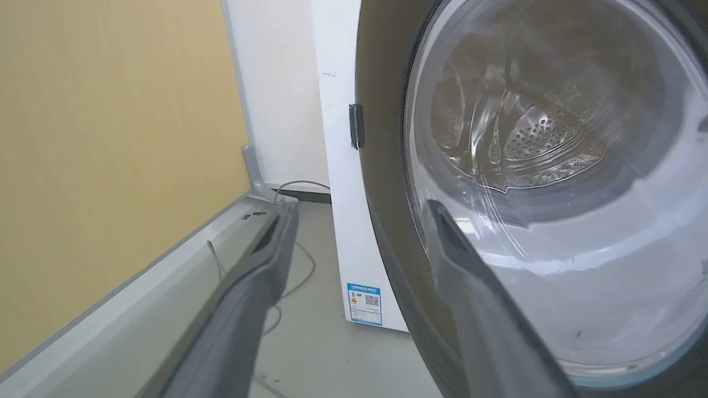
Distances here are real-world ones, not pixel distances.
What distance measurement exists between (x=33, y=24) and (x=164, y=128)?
0.33m

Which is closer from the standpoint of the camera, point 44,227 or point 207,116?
point 44,227

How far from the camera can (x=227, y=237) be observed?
1.09m

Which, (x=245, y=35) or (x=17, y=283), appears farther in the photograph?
(x=245, y=35)

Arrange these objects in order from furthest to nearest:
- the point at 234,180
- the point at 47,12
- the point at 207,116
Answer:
1. the point at 234,180
2. the point at 207,116
3. the point at 47,12

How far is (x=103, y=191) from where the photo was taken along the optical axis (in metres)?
0.73

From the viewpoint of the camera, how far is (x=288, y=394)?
60.1 centimetres

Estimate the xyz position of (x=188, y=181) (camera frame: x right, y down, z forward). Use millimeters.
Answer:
(-493, -52, 944)

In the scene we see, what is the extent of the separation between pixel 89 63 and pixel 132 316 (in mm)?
611

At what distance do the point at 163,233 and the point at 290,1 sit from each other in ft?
2.50

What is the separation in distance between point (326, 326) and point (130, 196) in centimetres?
58.2

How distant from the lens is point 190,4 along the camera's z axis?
84.9 centimetres

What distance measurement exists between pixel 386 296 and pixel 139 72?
783 millimetres

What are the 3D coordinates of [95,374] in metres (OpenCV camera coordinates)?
(-0.555, 0.378, 0.675)

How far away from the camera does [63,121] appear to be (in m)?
0.63

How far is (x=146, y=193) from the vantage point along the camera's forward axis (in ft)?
2.73

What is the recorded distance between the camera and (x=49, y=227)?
641 mm

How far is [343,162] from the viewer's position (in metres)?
0.50

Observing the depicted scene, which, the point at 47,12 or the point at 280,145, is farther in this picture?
the point at 280,145

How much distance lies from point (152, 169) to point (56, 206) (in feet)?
0.74

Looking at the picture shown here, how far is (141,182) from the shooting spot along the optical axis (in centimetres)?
81.6

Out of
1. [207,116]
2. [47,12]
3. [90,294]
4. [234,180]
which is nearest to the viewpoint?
[47,12]

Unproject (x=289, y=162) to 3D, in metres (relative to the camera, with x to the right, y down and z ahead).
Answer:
(-0.243, -0.136, 1.185)
